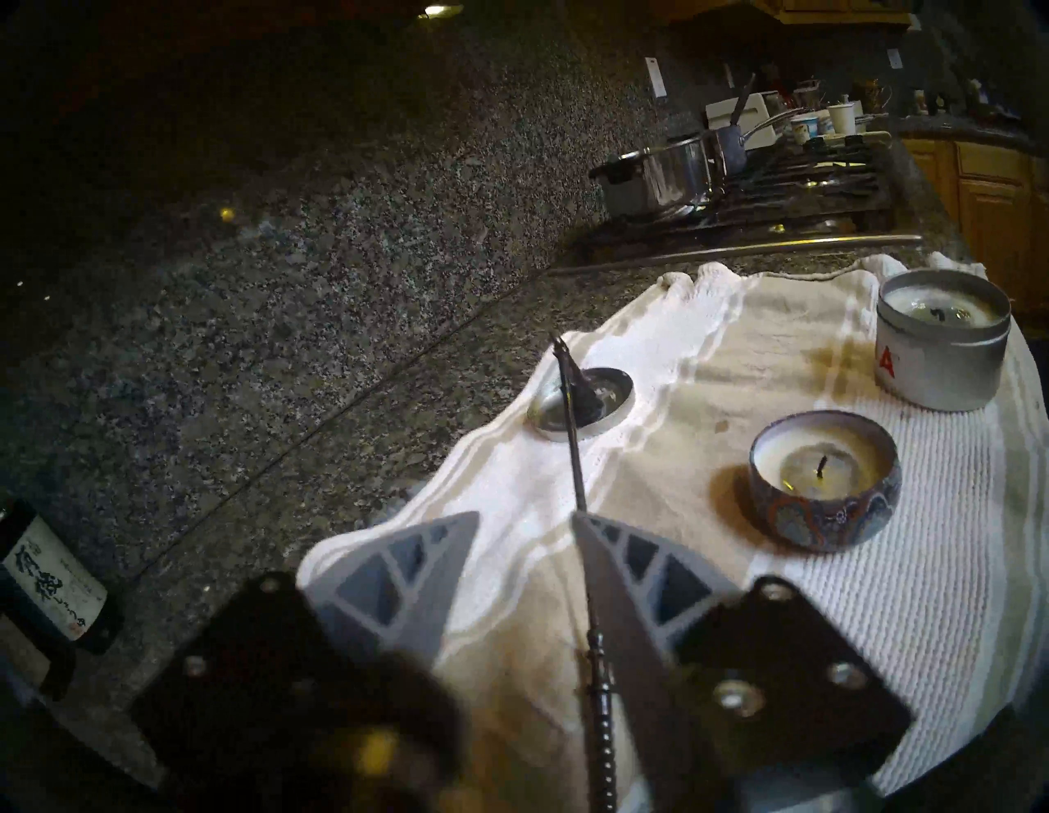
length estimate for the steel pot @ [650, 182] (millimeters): 169
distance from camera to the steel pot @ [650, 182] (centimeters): 55.7
